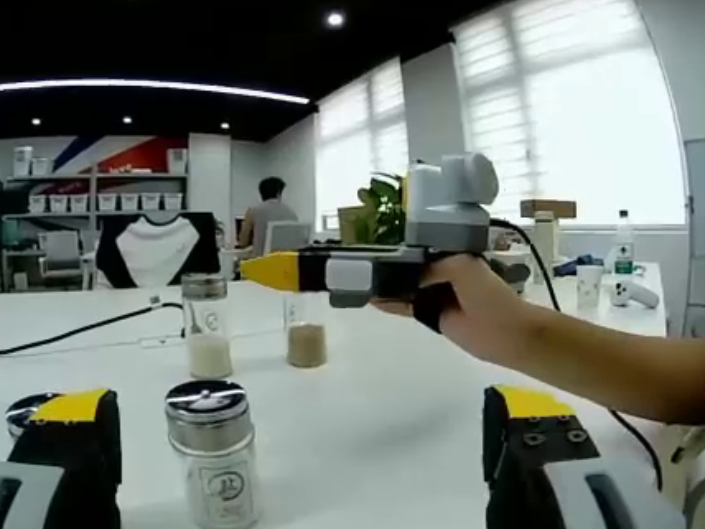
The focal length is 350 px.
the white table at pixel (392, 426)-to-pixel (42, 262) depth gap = 8.4 feet
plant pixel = (384, 203)
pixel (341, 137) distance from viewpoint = 12.9 feet
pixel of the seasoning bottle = (214, 455)
